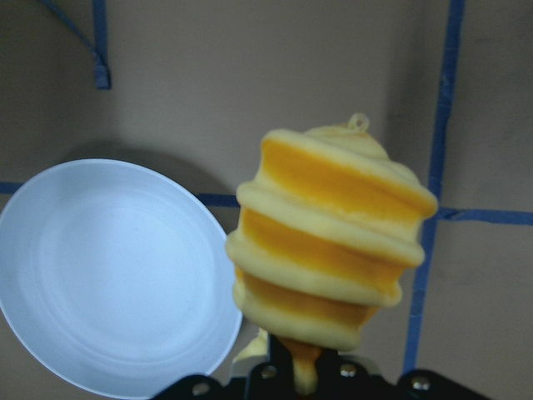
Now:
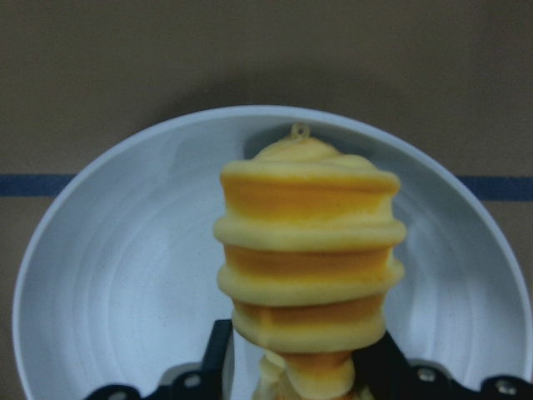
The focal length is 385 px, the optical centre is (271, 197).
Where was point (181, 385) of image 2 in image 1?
on the gripper
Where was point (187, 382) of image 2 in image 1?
on the gripper
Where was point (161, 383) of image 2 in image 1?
on the gripper
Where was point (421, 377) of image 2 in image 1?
on the gripper
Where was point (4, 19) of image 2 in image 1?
out of view
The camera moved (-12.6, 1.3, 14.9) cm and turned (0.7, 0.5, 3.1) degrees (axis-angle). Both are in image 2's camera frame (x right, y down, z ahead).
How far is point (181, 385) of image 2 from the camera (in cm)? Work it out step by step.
Match in image 1: it moves with the camera, so can't triangulate
Depth by eye ≈ 10.6 cm
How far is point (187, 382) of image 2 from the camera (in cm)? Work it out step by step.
Match in image 1: it moves with the camera, so can't triangulate
Depth by eye ≈ 11.0 cm
